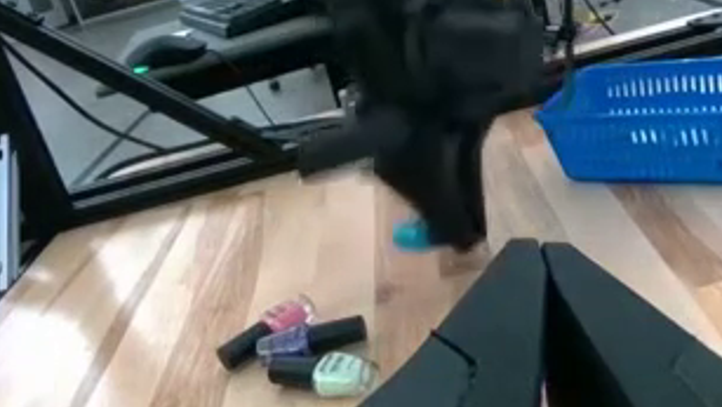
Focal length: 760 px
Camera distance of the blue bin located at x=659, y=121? Around 48.9 centimetres.
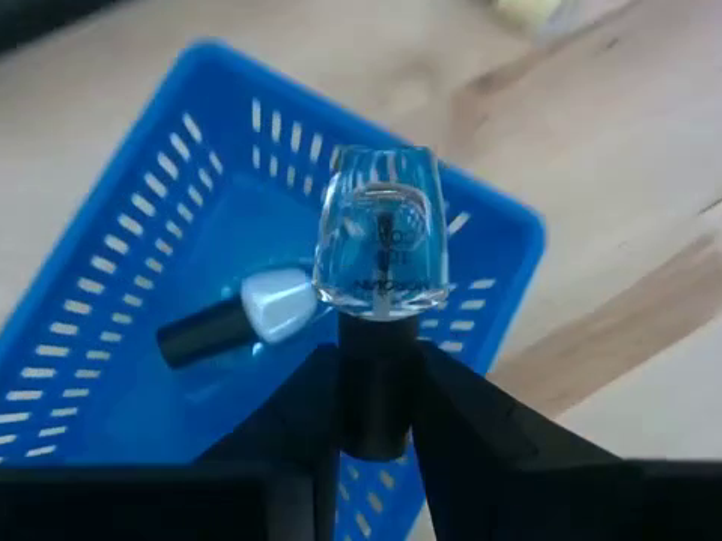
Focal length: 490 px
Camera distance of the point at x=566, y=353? Around 19.0 centimetres.
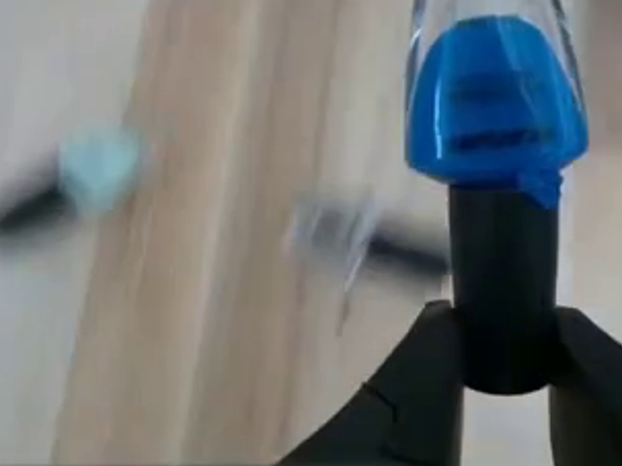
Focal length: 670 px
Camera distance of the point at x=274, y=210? Around 26.0 centimetres.
